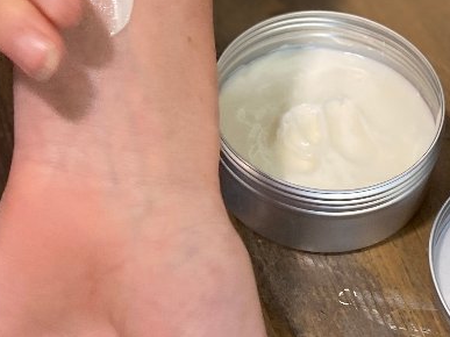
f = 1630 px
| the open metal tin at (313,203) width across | 3.2 inches |
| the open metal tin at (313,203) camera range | 21.0 inches |
